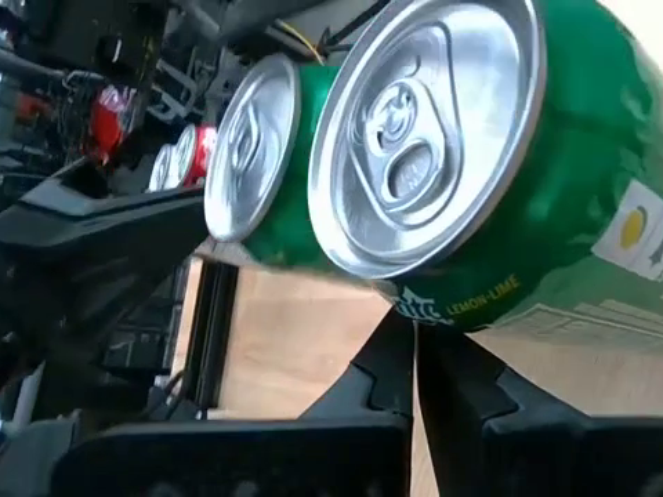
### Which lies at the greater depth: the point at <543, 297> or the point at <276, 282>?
The more distant is the point at <276, 282>.

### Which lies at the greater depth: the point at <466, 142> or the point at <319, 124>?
The more distant is the point at <319, 124>.

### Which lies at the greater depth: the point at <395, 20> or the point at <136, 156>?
The more distant is the point at <136, 156>.

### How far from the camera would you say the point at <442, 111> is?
I'd estimate 7.4 cm.

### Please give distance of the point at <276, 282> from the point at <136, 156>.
About 231.3 cm apart.

